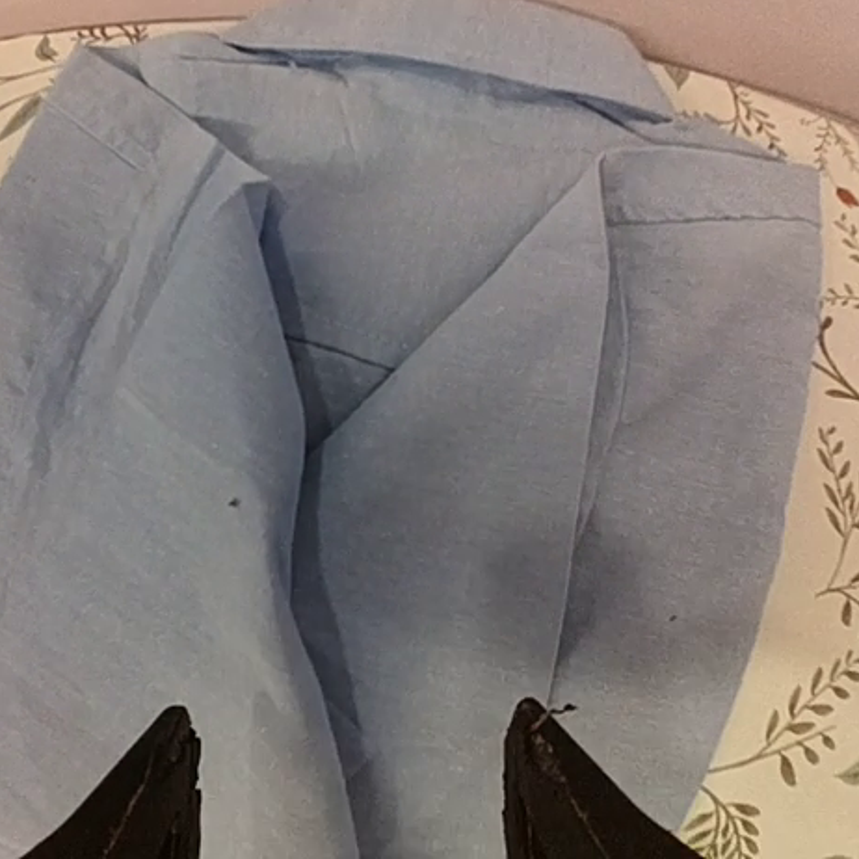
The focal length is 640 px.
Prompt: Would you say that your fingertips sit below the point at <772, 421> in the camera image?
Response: yes

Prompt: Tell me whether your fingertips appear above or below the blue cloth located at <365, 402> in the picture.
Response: below

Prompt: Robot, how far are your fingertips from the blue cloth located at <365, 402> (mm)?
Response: 94 mm

